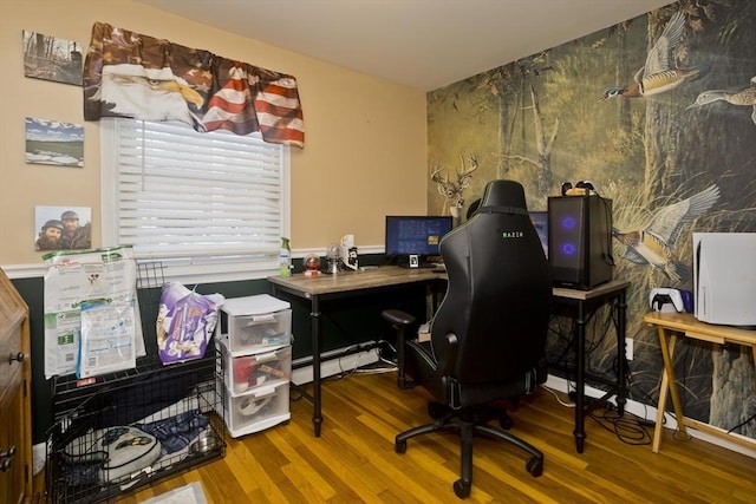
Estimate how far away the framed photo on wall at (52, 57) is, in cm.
187.4
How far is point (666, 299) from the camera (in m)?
2.078
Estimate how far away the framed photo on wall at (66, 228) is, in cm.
191.7
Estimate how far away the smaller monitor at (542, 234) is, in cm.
256.2
